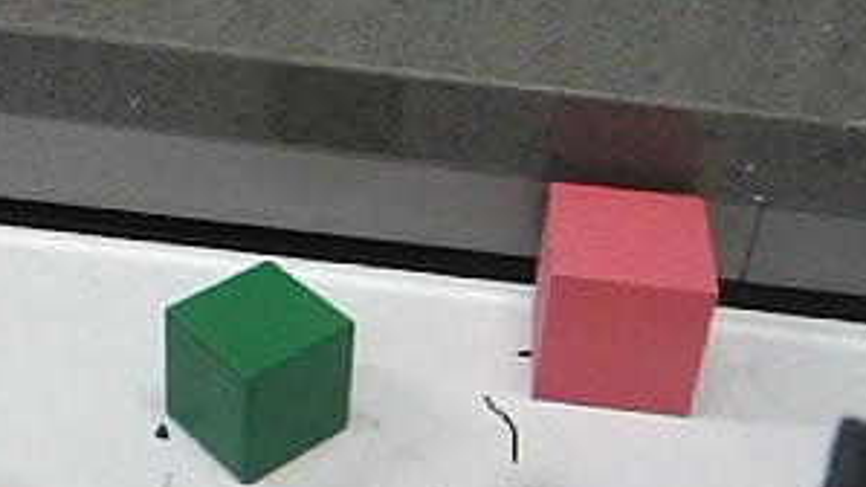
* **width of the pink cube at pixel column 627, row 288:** 6.3 centimetres
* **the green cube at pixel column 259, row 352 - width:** 7.2 centimetres
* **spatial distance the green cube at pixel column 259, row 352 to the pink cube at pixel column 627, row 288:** 13.2 centimetres
